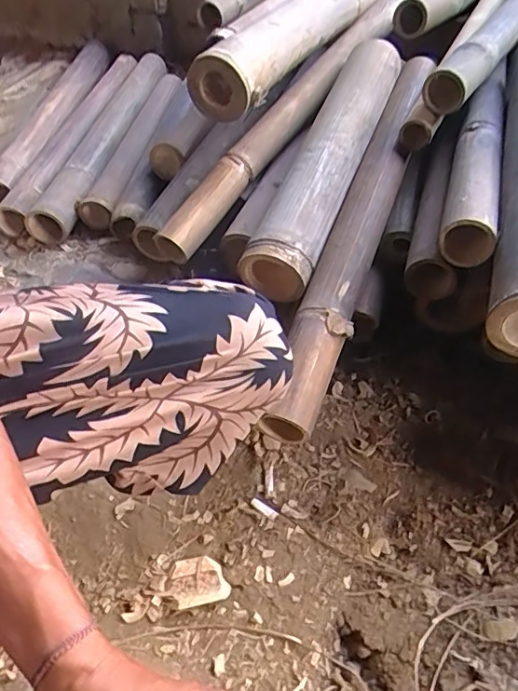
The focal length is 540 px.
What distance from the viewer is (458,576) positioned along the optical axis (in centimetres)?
53.4

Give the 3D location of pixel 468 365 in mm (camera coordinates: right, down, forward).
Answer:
(270, 26, 692)

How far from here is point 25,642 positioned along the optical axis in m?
0.274

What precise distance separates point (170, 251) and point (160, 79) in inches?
22.25

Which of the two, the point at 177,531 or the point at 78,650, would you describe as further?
the point at 177,531

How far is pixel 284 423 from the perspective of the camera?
0.517 metres

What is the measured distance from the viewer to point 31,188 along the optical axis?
86.2 cm

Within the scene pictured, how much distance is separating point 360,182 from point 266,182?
136 millimetres

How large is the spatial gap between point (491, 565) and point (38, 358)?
47.0 centimetres

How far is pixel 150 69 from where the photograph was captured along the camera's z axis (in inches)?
43.19

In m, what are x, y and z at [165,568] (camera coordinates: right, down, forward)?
(-0.094, 0.223, 0.537)

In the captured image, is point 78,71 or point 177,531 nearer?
point 177,531

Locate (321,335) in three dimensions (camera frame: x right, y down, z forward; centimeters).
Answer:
(6.5, -1.0, 55.7)

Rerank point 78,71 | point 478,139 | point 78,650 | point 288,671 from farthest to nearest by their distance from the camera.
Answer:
point 78,71 → point 478,139 → point 288,671 → point 78,650

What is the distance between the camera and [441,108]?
677 mm

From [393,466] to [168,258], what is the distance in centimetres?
39.1

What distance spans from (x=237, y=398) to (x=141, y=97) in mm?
862

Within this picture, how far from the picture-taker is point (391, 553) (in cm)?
55.4

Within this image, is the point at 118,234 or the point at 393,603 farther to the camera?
the point at 118,234

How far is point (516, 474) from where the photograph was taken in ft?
1.925

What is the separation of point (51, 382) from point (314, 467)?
33.7cm

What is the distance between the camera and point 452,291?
0.592 m

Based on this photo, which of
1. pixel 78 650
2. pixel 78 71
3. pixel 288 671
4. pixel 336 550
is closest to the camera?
pixel 78 650
